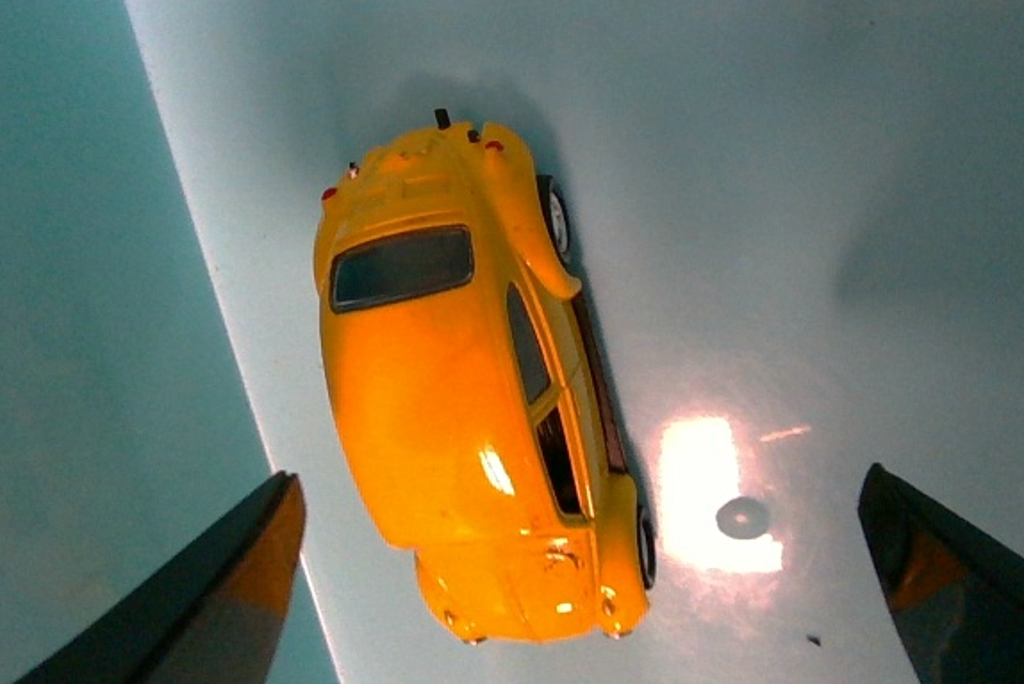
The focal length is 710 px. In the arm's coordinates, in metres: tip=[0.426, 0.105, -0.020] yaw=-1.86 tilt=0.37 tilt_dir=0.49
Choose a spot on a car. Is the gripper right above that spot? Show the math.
Car: pixel (473, 408)
Going straight down, the gripper lands at: (587, 431)
Error right in the image ≈ -0.015 m
Error up in the image ≈ 0.008 m
Image right, in the arm's axes = (cos(yaw), sin(yaw)) = (cos(-1.86), sin(-1.86)) = (-0.285, -0.958)
Image up, in the arm's axes = (-sin(yaw), cos(yaw)) = (0.958, -0.285)
Move = error right × image right + error up × image up = -0.015 × (-0.285, -0.958) + 0.008 × (0.958, -0.285) = (0.012, 0.012) m
Goal = tip + move = (0.426, 0.105) + (0.012, 0.012) = (0.438, 0.117) m
Distance to move = √(0.012² + 0.012²) = 0.017 m
Lined up (within 0.02 m)? 0.017 < 0.02, so yes
